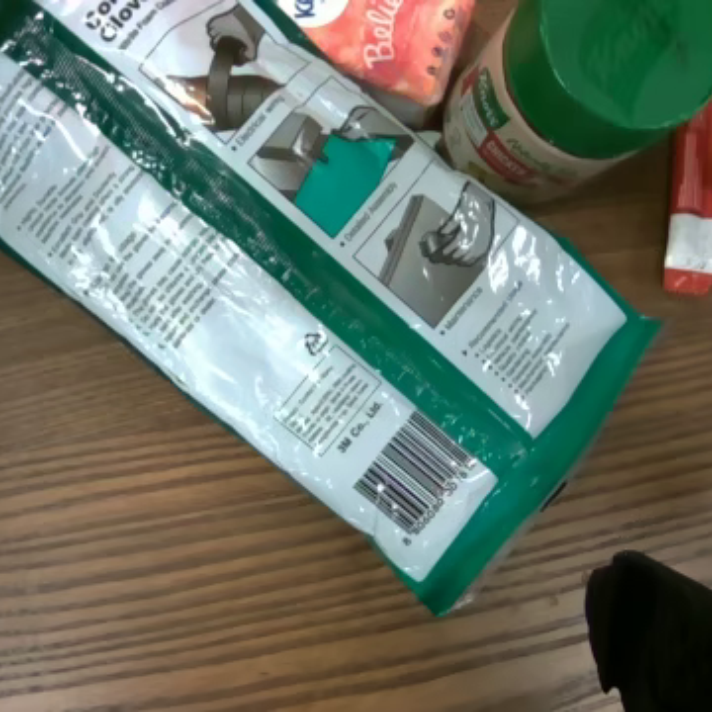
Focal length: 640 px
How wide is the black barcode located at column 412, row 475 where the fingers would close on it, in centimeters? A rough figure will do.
It measures about 4cm.
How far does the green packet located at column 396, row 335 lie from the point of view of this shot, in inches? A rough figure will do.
It's roughly 9in from the lens.
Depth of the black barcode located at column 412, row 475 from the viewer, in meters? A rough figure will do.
It's about 0.23m away.
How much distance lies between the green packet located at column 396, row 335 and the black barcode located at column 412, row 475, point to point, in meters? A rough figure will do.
0.05m or so.
